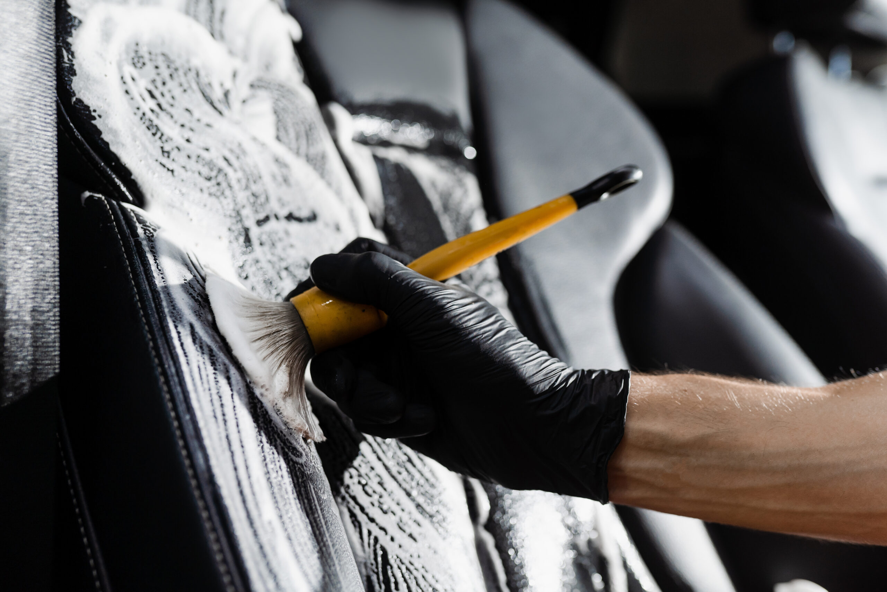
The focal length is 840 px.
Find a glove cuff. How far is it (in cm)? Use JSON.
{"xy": [593, 429], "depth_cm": 43.2}
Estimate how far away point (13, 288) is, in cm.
37.3
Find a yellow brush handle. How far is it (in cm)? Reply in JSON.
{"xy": [450, 261], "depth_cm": 43.3}
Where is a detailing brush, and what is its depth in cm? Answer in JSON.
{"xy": [352, 321], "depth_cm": 40.7}
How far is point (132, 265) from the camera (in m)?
0.373
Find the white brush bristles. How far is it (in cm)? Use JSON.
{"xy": [267, 349], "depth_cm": 38.7}
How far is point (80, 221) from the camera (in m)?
0.393
